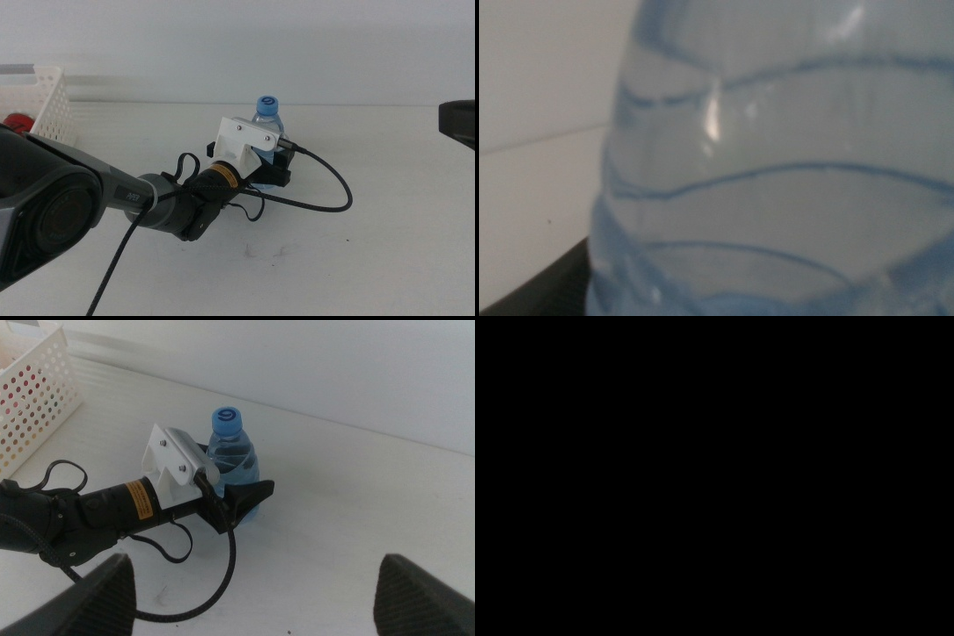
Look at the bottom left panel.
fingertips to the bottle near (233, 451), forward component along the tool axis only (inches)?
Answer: 12.2 inches
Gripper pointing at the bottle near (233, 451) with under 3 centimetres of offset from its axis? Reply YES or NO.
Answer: NO
